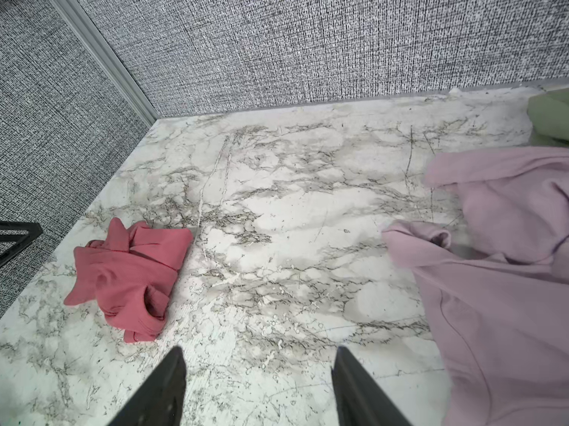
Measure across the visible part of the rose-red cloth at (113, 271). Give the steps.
Real span ≈ 17.6 cm
Endpoints: (74, 258), (172, 290)
Apparent span = √((172 - 74)² + (290 - 258)²) = 103 px
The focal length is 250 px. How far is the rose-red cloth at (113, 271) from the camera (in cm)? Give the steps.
Distance from the camera = focal length · real span / apparent span = 250 · 17.6 / 103 = 42.7 cm
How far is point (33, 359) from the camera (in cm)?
44.5
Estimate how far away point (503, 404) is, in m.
0.187
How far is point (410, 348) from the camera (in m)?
0.261
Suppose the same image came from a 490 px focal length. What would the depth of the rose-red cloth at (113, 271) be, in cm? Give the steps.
Distance from the camera = focal length · real span / apparent span = 490 · 17.6 / 103 = 83.7 cm
